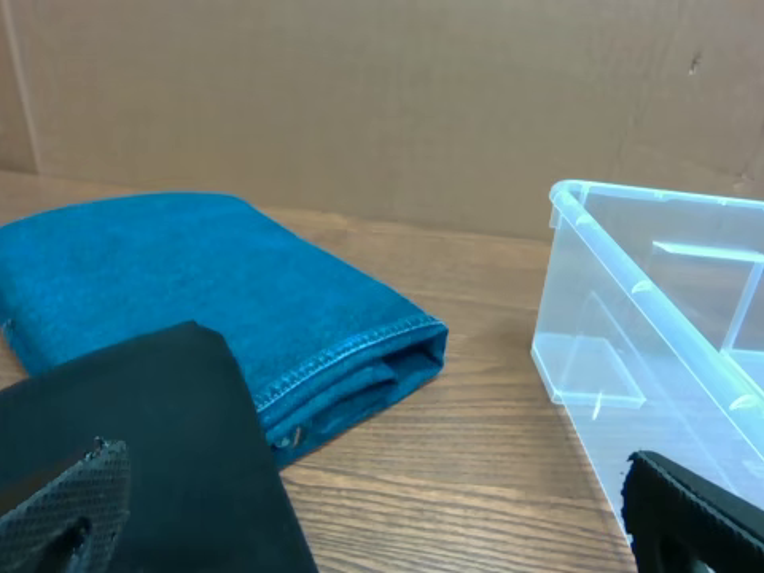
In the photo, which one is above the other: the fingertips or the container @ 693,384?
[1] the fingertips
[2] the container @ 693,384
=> 2
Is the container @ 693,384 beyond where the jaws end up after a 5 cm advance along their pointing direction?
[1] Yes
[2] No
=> 1
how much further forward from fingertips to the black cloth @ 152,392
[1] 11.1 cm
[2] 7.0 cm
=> 1
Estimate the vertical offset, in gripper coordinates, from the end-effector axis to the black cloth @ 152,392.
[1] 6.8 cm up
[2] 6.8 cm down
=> 2
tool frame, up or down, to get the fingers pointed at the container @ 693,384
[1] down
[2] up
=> 1
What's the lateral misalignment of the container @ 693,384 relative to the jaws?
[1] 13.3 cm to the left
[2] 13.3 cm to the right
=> 2
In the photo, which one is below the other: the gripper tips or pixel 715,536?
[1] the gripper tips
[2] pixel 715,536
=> 2
